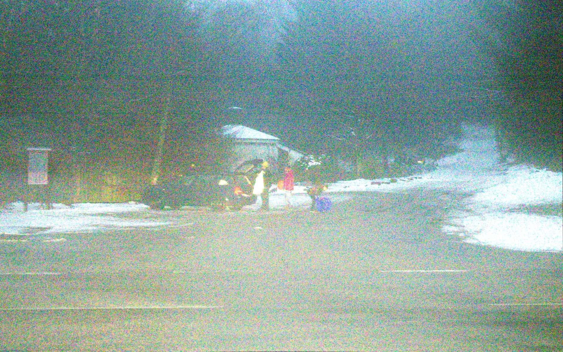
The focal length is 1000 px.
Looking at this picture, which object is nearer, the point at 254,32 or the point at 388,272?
the point at 388,272

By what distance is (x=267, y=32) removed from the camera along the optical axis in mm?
42664

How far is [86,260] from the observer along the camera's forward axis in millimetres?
17007

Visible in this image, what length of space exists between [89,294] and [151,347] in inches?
131

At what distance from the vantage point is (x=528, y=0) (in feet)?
135

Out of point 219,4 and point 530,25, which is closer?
point 530,25

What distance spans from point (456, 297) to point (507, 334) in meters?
2.55

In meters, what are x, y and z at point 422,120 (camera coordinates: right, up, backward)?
(9.54, 3.45, -67.17)

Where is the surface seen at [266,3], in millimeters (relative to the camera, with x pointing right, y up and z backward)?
(-532, 6688, -40068)

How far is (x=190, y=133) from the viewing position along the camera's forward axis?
4192 centimetres

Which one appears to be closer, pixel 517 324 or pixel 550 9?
pixel 517 324

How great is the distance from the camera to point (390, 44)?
64880mm

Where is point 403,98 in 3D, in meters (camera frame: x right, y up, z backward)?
(8.04, 4.77, -65.19)

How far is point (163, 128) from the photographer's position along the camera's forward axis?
41.2m

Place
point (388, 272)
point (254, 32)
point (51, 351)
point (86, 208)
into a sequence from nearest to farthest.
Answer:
point (51, 351)
point (388, 272)
point (86, 208)
point (254, 32)

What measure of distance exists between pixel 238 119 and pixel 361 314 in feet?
117

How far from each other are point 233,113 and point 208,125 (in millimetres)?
2720

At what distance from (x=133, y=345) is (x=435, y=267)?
7758mm

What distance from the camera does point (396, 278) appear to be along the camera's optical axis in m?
13.7

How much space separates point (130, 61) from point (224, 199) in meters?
6.23

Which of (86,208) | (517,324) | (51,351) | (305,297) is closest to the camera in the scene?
(51,351)

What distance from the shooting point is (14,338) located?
8937 millimetres

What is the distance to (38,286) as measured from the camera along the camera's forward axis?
12.8 metres
